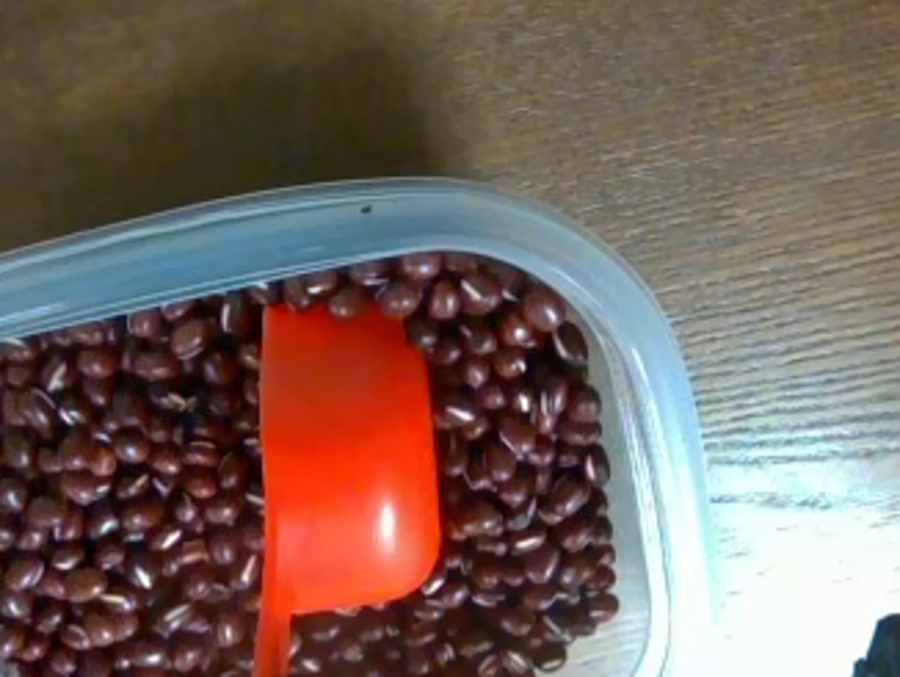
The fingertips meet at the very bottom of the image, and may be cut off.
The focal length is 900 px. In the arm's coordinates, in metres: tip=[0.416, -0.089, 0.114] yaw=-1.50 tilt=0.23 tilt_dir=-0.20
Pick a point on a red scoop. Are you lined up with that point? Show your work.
Red scoop: at (349, 451)
Spot straight below the gripper: (417, 464)
Gap right in the image ≈ -0.011 m
Gap up in the image ≈ 0.004 m
Image right, in the arm's axes = (cos(yaw), sin(yaw)) = (cos(-1.50), sin(-1.50)) = (0.071, -0.997)
Image up, in the arm's axes = (-sin(yaw), cos(yaw)) = (0.997, 0.071)
Move = gap right × image right + gap up × image up = -0.011 × (0.071, -0.997) + 0.004 × (0.997, 0.071) = (0.003, 0.011) m
Target = tip + move = (0.416, -0.089) + (0.003, 0.011) = (0.419, -0.078) m
Distance to move = √(0.003² + 0.011²) = 0.011 m
Lined up (within 0.02 m)? 0.011 < 0.02, so yes
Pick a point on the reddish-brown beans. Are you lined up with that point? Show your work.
Reddish-brown beans: at (59, 493)
Spot straight below the gripper: (417, 464)
Gap right in the image ≈ -0.065 m
Gap up in the image ≈ -0.010 m
Image right, in the arm's axes = (cos(yaw), sin(yaw)) = (cos(-1.50), sin(-1.50)) = (0.071, -0.997)
Image up, in the arm's axes = (-sin(yaw), cos(yaw)) = (0.997, 0.071)
Move = gap right × image right + gap up × image up = -0.065 × (0.071, -0.997) + (-0.010) × (0.997, 0.071) = (-0.015, 0.064) m
Target = tip + move = (0.416, -0.089) + (-0.015, 0.064) = (0.401, -0.025) m
Distance to move = √((-0.015)² + 0.064²) = 0.066 m
Lined up (within 0.02 m)? 0.066 ≥ 0.02, so no
